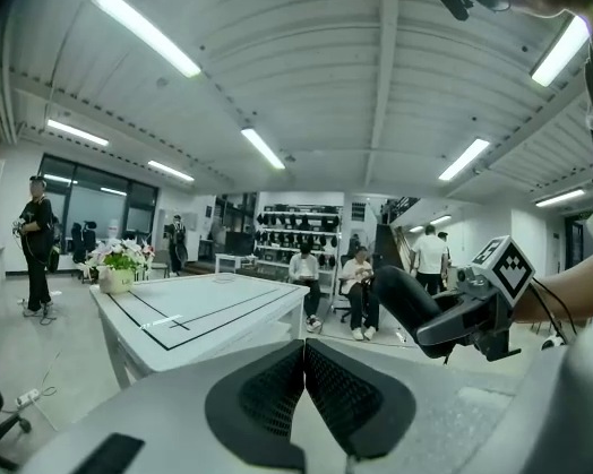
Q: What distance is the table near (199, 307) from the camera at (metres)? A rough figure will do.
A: 0.5
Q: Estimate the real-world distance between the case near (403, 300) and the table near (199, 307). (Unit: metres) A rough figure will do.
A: 0.5
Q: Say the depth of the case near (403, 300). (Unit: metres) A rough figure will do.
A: 0.2
